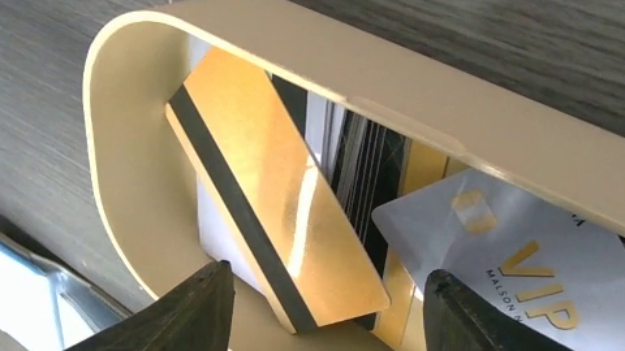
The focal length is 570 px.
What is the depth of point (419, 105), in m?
0.112
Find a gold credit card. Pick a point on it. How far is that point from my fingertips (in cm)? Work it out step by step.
Where the fingertips would meet: at (325, 278), depth: about 14.9 cm
Gold credit card: at (241, 141), depth: about 16.2 cm
Forward = object depth - fingertip depth = 16.2 - 14.9 = 1.3 cm
Right of the fingertips: about -2.4 cm
Down from the fingertips: about -3.8 cm
Total distance = sqrt(forward^2 + right^2 + down^2) = sqrt(1.3^2 + (-2.4)^2 + (-3.8)^2) = 4.7 cm
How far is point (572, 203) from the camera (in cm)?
9.5
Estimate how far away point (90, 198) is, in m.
0.268
